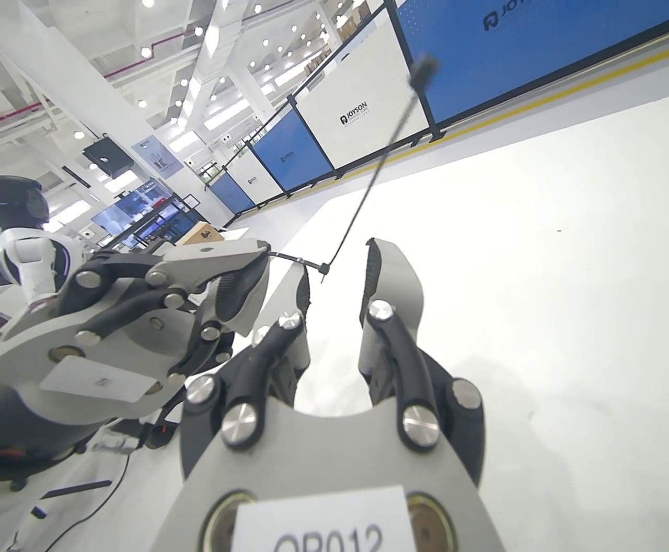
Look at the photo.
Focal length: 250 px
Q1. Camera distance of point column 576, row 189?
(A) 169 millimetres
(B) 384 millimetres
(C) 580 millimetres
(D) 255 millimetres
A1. (D) 255 millimetres

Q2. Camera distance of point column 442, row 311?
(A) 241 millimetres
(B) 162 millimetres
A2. (A) 241 millimetres

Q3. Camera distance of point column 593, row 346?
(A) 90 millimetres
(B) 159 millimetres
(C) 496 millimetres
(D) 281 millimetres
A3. (B) 159 millimetres

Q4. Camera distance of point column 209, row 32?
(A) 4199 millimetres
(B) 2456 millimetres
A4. (A) 4199 millimetres

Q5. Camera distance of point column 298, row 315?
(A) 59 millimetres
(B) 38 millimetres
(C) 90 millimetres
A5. (C) 90 millimetres

